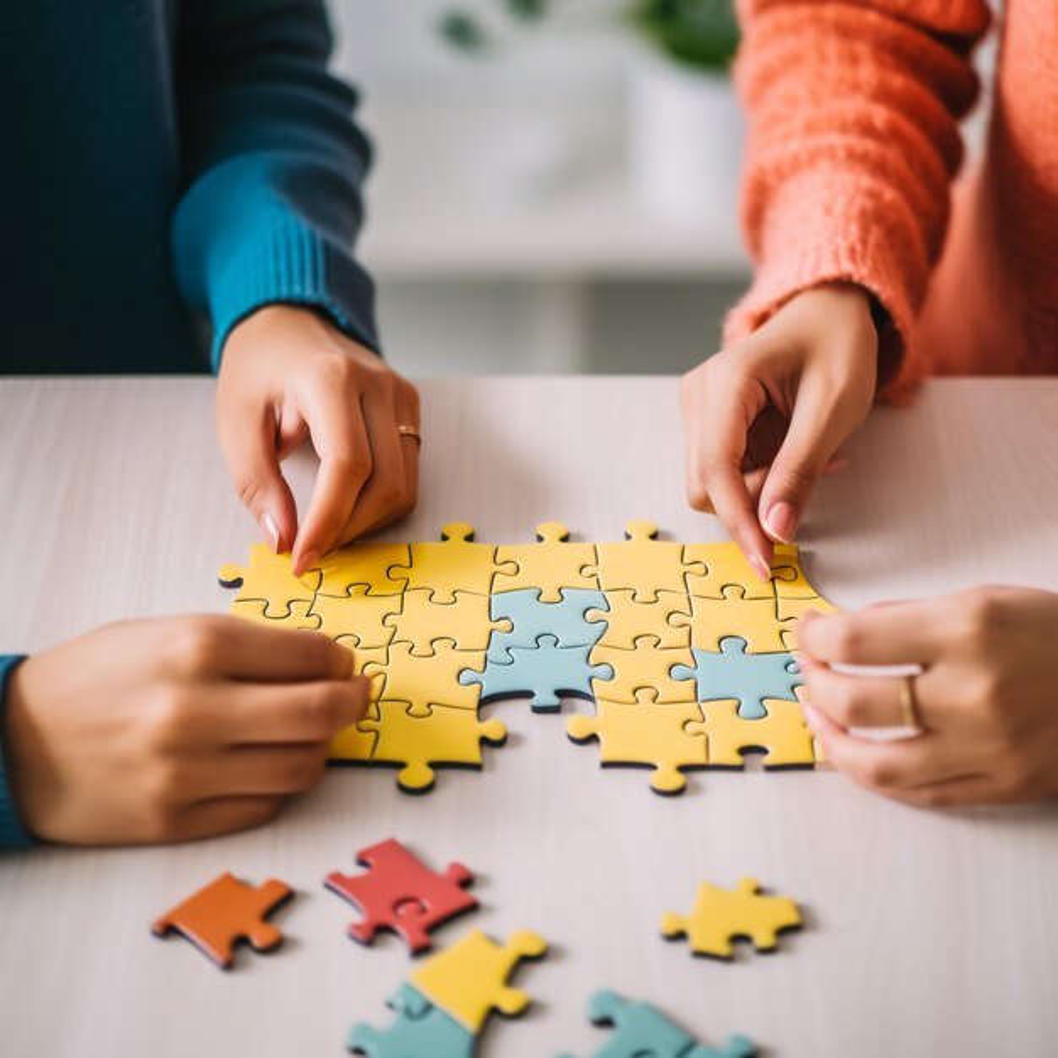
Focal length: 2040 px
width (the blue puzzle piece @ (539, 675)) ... 7.2 cm.
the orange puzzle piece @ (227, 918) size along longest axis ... 6.1 cm.
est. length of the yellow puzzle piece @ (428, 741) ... 6.6 cm.
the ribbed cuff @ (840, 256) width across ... 10.3 cm.
